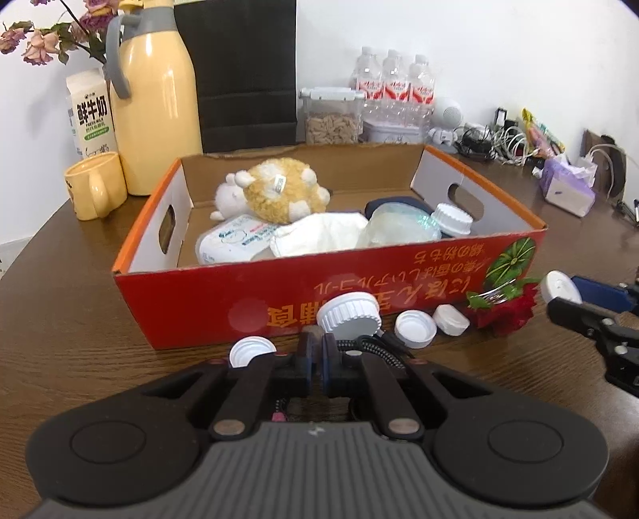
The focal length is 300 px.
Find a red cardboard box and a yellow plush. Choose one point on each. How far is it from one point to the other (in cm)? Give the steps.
Red cardboard box: pixel (183, 303), depth: about 16.2 cm
Yellow plush: pixel (282, 191), depth: about 21.6 cm
Gap in the image plane: about 9.4 cm
Depth gap = 21.6 - 16.2 = 5.4 cm
Straight-line distance = sqrt(gap in the image plane^2 + depth gap^2) = sqrt(9.4^2 + 5.4^2) = 10.8 cm
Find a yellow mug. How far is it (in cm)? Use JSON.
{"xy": [96, 186], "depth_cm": 29.9}
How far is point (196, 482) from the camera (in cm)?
4.0
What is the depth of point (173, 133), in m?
0.37
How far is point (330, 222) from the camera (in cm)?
23.1
